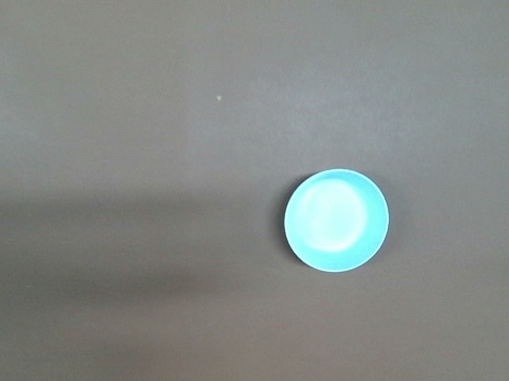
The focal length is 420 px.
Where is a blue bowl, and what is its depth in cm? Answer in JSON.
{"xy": [335, 219], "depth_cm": 50.8}
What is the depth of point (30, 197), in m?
0.52
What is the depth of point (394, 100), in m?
0.49
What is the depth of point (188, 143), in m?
0.50
